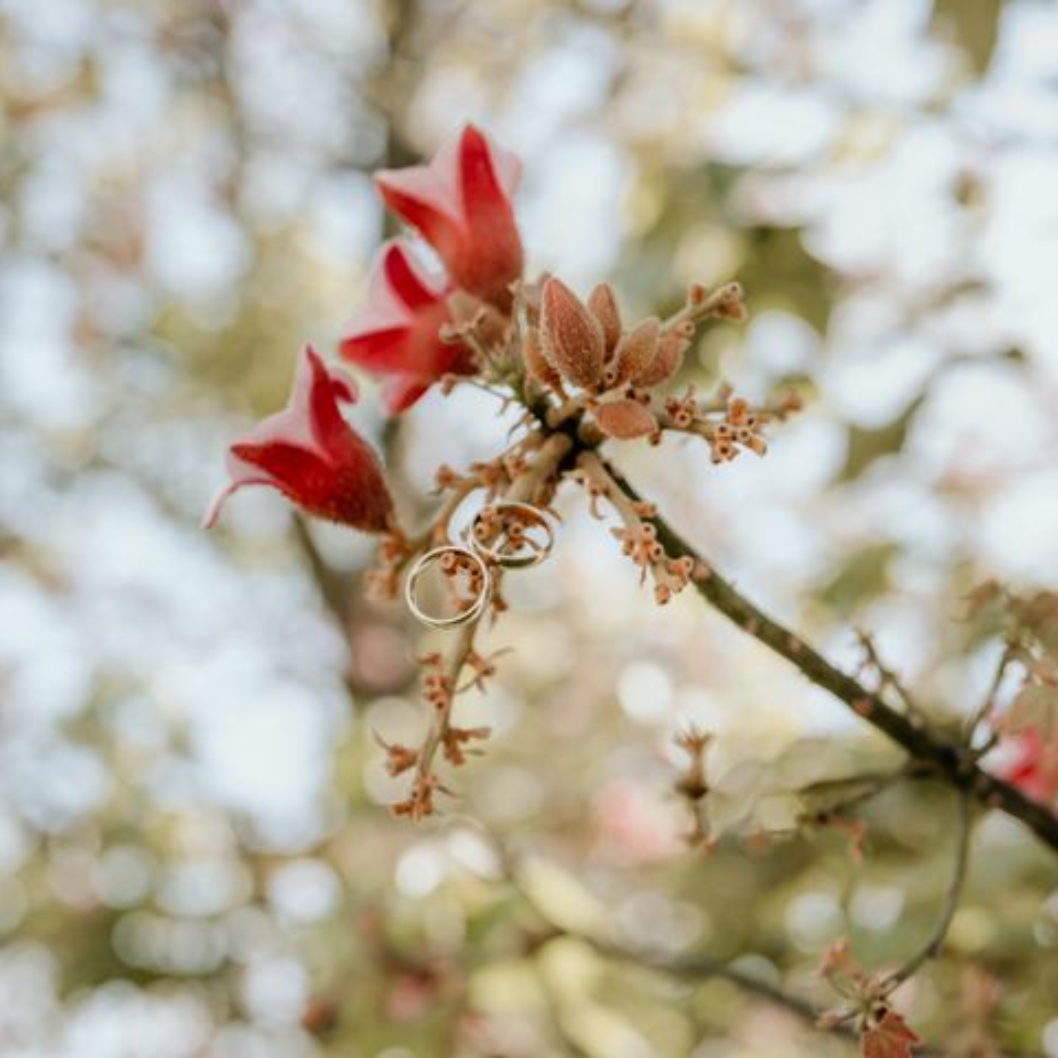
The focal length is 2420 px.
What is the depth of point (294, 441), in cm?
58.8
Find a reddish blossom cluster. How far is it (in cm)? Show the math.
Location: (395, 333)
Edges: (210, 523), (505, 153)
Span in the image = sqrt((505 - 210)^2 + (523 - 153)^2) = 473 px
Actual span ≈ 11.7 cm
Depth = focal length * actual span / span in the image = 2420 * 11.7 / 473 = 59.9 cm
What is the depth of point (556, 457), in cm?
54.1
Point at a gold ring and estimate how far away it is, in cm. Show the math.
Location: (470, 607)
Edges: (408, 602), (490, 574)
Span in the image = sqrt((490 - 408)^2 + (602 - 574)^2) = 87 px
Actual span ≈ 1.9 cm
Depth = focal length * actual span / span in the image = 2420 * 1.9 / 87 = 52.9 cm
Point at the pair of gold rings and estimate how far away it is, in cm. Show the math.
Location: (481, 554)
Edges: (413, 611), (545, 512)
Span in the image = sqrt((545 - 413)^2 + (611 - 512)^2) = 165 px
Actual span ≈ 3.7 cm
Depth = focal length * actual span / span in the image = 2420 * 3.7 / 165 = 54.3 cm
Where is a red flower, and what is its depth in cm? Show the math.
Location: (314, 455)
Edges: (278, 413), (378, 532)
Span in the image = sqrt((378 - 278)^2 + (532 - 413)^2) = 155 px
Actual span ≈ 3.8 cm
Depth = focal length * actual span / span in the image = 2420 * 3.8 / 155 = 59.3 cm
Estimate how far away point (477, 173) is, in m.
0.603
